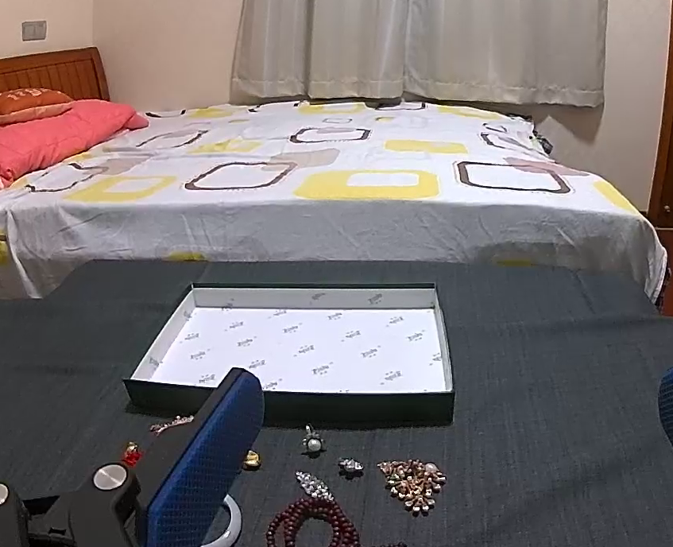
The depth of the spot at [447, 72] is 191.4 centimeters.
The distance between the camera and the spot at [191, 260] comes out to 86.4 centimeters.
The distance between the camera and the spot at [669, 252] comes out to 187.4 centimeters.
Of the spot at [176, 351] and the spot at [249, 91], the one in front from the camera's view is the spot at [176, 351].
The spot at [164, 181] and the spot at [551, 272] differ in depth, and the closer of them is the spot at [551, 272].
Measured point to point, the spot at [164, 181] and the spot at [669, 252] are 209.5 centimeters apart.
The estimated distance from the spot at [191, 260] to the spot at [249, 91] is 149.0 centimeters.
